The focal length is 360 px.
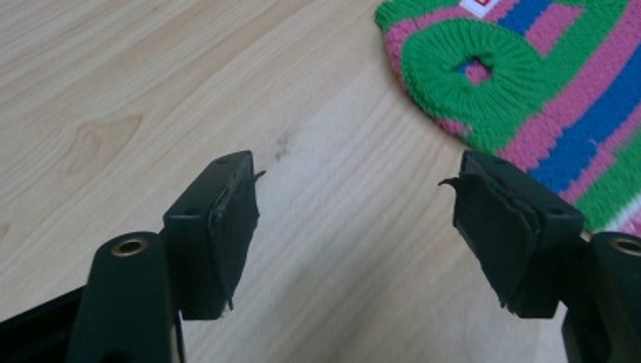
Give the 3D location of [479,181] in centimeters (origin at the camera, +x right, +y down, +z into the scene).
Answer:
(4.1, 0.0, 9.2)

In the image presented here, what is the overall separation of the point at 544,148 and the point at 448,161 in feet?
0.126

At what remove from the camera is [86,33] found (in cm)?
19.3

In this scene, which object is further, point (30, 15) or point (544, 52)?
point (30, 15)

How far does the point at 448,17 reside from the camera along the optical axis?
0.178 m

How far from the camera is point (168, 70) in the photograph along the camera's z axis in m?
0.180

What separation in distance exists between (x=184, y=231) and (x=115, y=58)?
153 millimetres

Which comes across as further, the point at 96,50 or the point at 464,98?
the point at 96,50

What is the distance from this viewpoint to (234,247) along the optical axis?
0.086m

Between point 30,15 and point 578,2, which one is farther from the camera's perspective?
point 30,15

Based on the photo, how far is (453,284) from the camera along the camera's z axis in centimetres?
13.0

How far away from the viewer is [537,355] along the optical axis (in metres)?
0.118

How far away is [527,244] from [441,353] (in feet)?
0.213

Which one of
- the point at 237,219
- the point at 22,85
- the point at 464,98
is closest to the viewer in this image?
the point at 237,219

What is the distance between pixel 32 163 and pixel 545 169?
0.217m

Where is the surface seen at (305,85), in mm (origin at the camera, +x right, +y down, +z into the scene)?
(-7, -46, 172)

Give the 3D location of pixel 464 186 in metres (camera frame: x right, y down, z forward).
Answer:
(0.041, 0.001, 0.100)

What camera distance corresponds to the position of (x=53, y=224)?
0.484ft

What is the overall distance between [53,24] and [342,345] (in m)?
0.219

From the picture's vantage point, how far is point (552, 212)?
0.239ft

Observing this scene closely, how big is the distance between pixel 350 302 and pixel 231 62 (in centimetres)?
12.8

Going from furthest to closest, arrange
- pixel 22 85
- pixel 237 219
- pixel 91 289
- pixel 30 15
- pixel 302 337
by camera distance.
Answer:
pixel 30 15
pixel 22 85
pixel 302 337
pixel 237 219
pixel 91 289

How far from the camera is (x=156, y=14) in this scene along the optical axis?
7.77 inches
